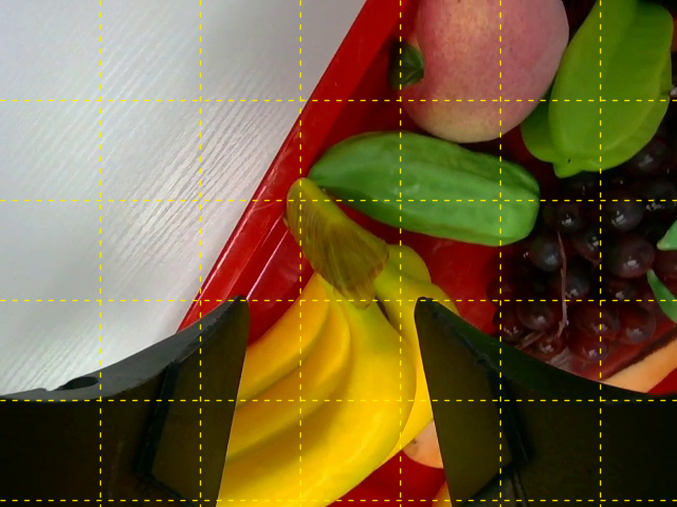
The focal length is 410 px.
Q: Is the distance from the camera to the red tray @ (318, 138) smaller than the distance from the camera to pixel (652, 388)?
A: Yes.
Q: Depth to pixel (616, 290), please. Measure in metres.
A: 0.201
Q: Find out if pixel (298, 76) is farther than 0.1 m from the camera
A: Yes.
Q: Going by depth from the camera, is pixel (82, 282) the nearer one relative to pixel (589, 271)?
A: No.
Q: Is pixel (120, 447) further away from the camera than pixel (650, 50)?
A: No.
